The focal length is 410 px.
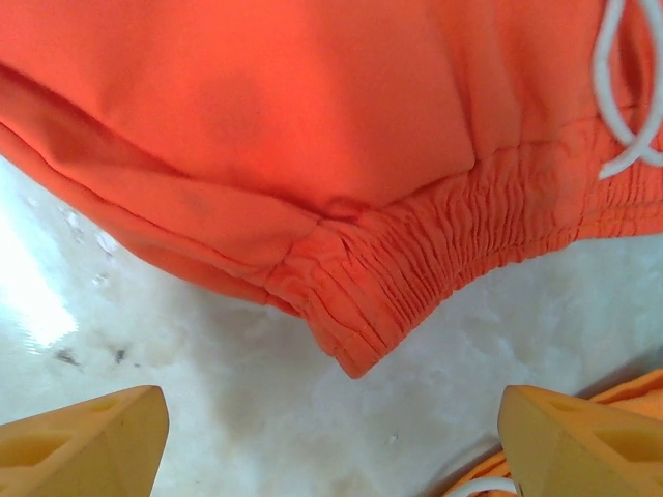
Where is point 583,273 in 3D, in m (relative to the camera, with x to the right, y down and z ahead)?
(0.128, 0.011, 0.205)

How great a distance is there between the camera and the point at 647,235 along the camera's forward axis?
0.214 metres

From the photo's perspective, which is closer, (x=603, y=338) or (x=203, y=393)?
(x=203, y=393)

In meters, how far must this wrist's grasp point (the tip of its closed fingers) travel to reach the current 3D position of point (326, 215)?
0.064

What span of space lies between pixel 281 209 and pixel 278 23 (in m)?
0.054

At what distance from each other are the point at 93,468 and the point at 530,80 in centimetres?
16.8

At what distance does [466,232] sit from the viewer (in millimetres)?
152

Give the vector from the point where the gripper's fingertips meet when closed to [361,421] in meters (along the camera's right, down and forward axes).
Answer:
(0.012, 0.040, 0.088)

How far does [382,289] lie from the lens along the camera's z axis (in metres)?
0.135

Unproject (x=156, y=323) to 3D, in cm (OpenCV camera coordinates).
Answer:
(-6.1, 2.5, 14.1)

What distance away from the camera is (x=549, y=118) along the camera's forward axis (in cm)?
15.1

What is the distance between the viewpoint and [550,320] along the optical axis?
205 millimetres

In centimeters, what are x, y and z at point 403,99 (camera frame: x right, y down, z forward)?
(2.3, -5.0, 13.2)

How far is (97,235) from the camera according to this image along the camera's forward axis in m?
0.129

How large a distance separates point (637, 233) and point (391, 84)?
0.484 ft

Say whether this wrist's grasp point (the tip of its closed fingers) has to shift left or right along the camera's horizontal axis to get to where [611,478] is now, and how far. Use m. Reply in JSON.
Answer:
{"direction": "right", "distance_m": 0.040}

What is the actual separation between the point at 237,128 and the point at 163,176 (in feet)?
0.088

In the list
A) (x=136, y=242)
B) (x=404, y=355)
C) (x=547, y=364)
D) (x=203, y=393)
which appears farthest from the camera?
(x=547, y=364)

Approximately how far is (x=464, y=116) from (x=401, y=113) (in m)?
0.026

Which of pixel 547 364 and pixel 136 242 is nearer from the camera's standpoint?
pixel 136 242

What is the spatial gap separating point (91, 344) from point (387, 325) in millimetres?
99

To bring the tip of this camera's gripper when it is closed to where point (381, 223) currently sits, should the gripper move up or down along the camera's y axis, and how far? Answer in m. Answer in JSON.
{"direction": "up", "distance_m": 0.045}

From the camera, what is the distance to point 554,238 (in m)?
0.177

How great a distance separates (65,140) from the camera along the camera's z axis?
0.107 meters

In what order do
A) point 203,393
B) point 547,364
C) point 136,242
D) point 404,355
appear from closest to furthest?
point 136,242 < point 203,393 < point 404,355 < point 547,364

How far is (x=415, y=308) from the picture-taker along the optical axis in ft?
0.469

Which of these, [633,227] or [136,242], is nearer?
[136,242]
